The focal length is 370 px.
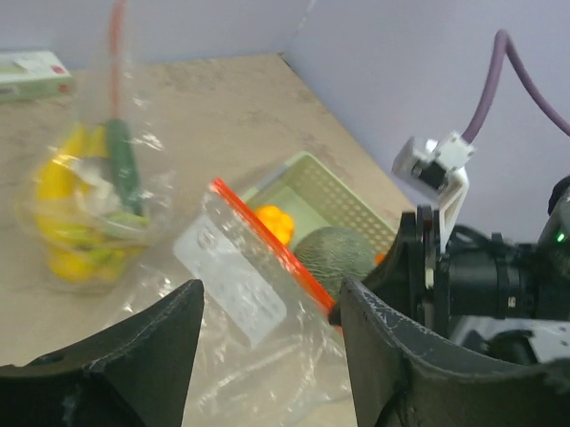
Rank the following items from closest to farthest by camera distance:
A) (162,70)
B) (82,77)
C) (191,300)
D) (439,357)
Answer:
(439,357), (191,300), (82,77), (162,70)

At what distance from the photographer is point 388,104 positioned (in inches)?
33.17

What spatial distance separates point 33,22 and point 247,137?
1.154ft

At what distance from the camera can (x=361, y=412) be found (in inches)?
4.15

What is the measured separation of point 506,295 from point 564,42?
58.5 cm

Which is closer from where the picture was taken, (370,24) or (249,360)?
(249,360)

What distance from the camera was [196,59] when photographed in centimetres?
77.0

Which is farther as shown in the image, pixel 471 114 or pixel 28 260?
pixel 471 114

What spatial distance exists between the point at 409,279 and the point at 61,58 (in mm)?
610

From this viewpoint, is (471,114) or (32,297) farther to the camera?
(471,114)

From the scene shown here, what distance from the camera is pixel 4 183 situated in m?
0.45

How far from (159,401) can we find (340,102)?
904 mm

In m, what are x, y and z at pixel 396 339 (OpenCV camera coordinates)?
(0.025, 0.029, 0.083)

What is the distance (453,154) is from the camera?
0.23 metres

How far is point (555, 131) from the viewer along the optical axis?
656mm

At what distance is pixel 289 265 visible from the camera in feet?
1.16

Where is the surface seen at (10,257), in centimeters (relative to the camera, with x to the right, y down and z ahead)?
(-30.3, 4.8, 40.9)

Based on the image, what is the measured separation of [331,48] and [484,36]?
13.32 inches

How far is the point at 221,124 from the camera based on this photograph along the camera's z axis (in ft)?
2.26

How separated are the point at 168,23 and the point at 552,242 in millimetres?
680

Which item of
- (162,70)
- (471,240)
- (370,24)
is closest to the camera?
(471,240)

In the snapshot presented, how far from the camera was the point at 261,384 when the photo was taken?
16.86 inches

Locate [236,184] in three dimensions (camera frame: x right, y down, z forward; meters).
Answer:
(-0.080, -0.047, 0.623)
